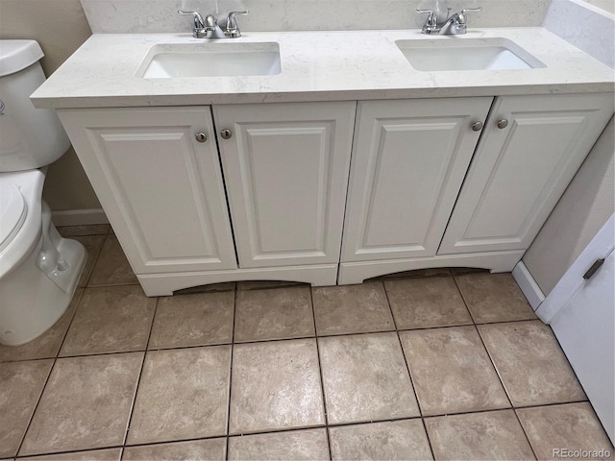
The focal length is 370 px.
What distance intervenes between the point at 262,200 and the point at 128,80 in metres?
0.48

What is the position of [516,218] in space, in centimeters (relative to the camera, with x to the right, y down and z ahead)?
(75, -4, 133)

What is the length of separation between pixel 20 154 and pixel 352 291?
1.27 m

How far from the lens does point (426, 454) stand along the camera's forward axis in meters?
1.07

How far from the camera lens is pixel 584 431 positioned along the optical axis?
112cm

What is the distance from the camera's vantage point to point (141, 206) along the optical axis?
1146 millimetres

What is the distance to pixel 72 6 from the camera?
120 cm

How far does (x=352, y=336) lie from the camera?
1.34m

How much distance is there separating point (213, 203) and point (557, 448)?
4.14 feet

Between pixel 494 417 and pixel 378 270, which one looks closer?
pixel 494 417

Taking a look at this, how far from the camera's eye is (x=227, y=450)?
1.07 metres

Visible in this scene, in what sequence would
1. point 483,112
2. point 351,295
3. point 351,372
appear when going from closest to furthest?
point 483,112
point 351,372
point 351,295

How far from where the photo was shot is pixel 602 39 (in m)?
1.10

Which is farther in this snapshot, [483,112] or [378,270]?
[378,270]

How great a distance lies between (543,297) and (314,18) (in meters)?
1.30

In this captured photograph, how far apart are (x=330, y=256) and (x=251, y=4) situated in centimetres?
90

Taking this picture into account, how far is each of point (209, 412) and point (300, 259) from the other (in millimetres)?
578

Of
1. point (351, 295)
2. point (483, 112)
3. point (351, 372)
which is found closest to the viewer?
point (483, 112)

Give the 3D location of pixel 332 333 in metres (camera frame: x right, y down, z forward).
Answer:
(0.09, 0.38, 1.35)

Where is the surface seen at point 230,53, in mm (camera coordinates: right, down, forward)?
(-255, -584, 1224)

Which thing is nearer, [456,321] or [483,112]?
[483,112]

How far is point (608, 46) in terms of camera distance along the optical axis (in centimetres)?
108

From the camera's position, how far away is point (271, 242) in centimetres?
130
